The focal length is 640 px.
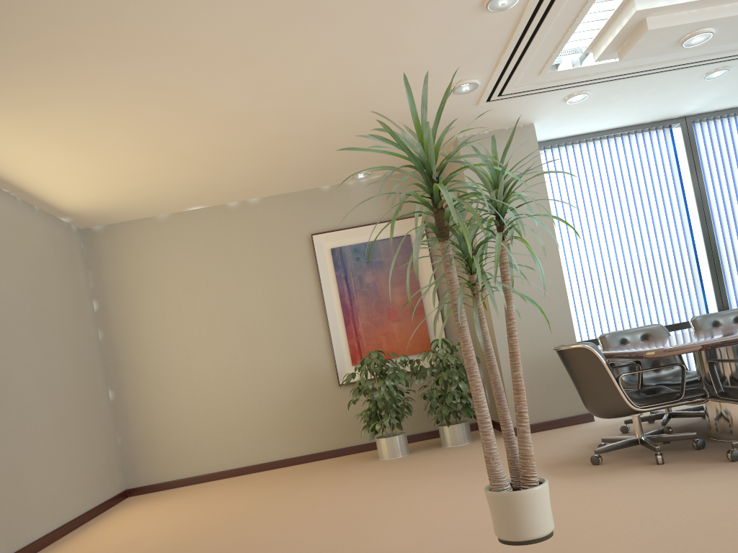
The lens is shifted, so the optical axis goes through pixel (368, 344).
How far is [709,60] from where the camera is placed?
5.55 meters

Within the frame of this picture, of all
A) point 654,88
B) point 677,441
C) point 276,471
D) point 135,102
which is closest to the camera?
point 135,102

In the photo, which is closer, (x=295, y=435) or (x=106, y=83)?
(x=106, y=83)

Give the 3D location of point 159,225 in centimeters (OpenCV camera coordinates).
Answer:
(-236, -134, 716)

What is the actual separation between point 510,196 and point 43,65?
2.96 metres

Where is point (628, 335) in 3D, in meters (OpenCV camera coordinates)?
(2.29, -0.08, 5.60)

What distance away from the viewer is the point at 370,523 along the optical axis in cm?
395

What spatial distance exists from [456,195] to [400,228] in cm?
75

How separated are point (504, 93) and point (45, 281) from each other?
178 inches

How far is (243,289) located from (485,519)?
4436 mm

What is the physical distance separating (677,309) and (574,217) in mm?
1571

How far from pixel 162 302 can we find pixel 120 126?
8.95 feet

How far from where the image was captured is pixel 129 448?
706 cm

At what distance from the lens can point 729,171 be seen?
7228 mm

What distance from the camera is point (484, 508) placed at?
381cm

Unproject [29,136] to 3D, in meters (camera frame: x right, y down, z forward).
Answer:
(-2.45, -1.50, 4.59)

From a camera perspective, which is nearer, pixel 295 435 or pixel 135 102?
pixel 135 102

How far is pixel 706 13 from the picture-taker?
4.32m

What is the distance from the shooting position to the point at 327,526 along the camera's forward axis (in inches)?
161

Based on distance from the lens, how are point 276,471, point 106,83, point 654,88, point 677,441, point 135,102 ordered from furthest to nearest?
point 276,471
point 654,88
point 677,441
point 135,102
point 106,83

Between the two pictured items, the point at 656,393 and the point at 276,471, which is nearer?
the point at 656,393

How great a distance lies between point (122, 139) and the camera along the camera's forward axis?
4.93 metres

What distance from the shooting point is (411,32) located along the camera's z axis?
411cm
